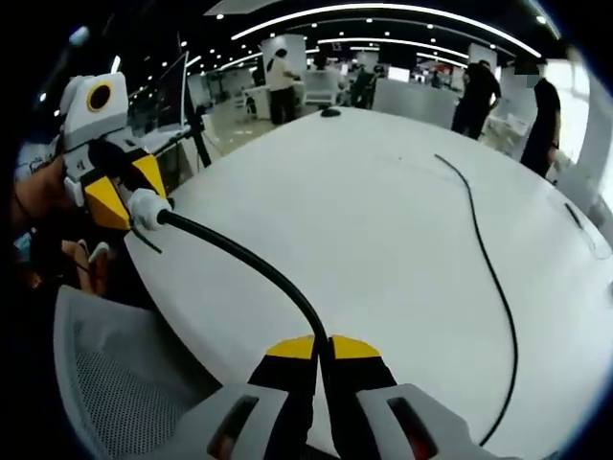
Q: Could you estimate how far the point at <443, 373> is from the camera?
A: roughly 15.7 centimeters
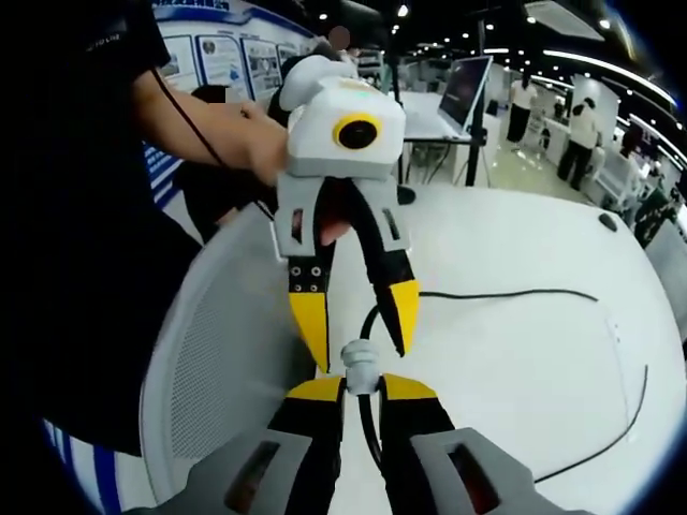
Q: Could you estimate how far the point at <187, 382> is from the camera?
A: roughly 17.4 centimeters
